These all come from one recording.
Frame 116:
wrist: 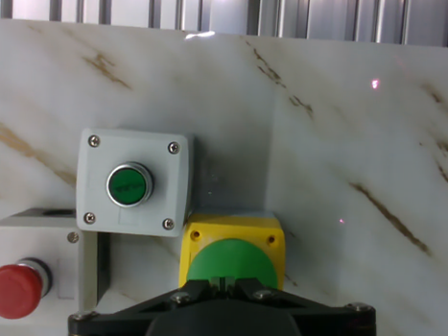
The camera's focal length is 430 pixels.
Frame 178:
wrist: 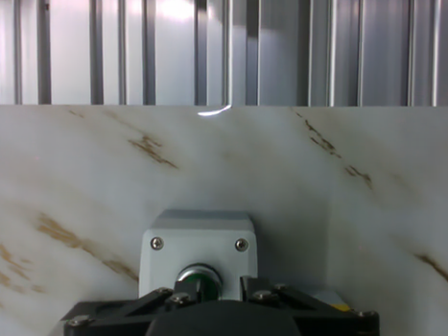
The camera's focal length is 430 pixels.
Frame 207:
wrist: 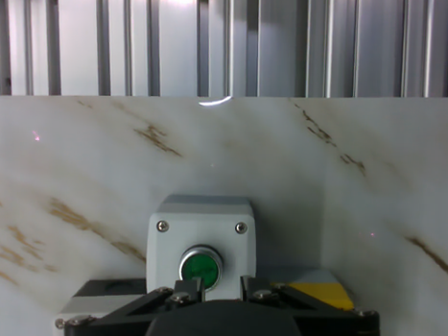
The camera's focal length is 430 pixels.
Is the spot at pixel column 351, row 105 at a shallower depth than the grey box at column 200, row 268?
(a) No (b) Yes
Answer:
a
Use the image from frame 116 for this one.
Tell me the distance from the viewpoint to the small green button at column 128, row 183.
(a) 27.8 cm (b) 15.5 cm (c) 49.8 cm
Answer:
a
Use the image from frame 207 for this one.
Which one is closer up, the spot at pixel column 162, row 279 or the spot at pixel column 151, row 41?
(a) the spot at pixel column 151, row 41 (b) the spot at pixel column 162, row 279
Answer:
b
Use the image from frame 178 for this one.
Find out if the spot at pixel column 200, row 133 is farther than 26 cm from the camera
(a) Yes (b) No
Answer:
a
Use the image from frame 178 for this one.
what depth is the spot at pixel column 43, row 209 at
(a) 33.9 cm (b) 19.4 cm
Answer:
a
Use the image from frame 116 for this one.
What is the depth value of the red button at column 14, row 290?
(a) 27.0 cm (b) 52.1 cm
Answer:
a
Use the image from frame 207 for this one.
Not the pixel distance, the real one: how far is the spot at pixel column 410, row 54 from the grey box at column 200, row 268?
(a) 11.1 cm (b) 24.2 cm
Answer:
b
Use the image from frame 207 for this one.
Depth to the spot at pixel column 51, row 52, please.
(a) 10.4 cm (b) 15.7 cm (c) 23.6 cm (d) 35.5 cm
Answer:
d
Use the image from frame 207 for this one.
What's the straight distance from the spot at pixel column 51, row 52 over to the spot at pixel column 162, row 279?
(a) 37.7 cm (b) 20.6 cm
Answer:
b
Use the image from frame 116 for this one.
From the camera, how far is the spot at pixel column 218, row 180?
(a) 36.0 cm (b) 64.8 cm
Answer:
a
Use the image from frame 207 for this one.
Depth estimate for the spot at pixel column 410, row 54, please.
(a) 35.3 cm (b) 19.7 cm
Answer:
a
